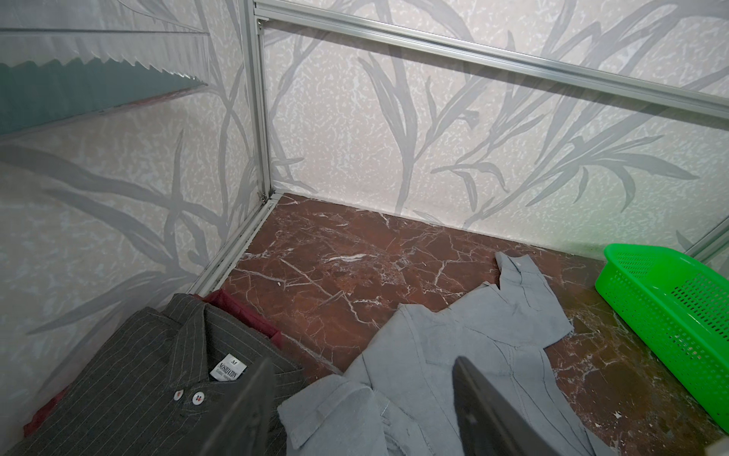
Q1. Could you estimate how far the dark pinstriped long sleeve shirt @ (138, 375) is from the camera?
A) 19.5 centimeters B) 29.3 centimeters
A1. B

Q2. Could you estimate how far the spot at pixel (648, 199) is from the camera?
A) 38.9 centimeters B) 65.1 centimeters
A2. B

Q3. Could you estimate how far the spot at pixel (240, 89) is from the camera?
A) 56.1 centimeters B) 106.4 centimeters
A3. A

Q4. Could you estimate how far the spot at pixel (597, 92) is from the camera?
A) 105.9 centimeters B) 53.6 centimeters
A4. B

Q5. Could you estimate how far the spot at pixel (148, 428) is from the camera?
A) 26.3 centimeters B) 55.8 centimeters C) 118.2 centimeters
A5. A

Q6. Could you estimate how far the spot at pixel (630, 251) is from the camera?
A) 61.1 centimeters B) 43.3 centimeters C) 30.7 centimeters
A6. A

